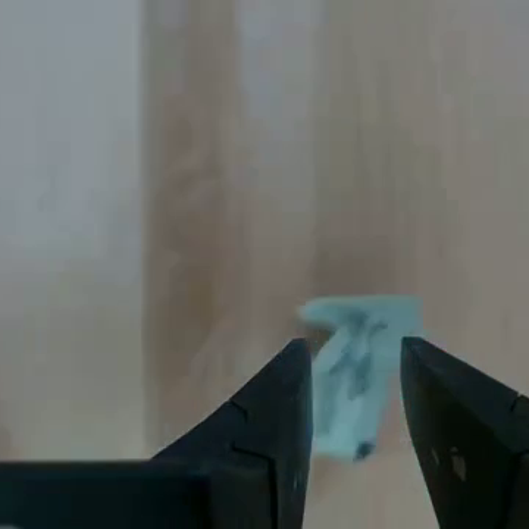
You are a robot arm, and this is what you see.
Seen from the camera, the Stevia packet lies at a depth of 5 inches.
